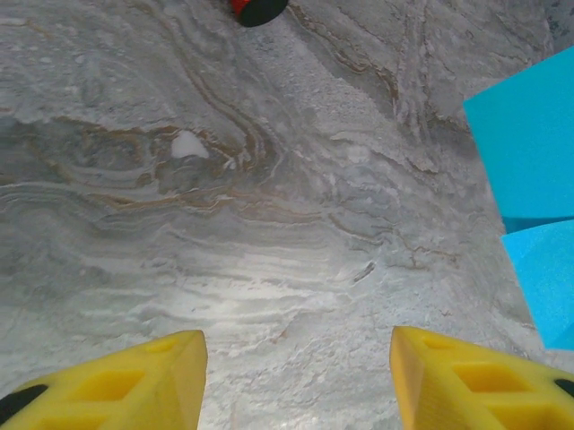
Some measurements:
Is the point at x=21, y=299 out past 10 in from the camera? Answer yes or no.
no
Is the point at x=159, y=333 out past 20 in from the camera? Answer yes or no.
no
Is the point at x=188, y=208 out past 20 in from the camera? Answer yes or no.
no
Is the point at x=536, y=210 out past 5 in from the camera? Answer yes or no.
yes
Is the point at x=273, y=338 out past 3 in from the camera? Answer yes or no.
yes
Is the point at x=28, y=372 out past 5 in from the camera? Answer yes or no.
yes
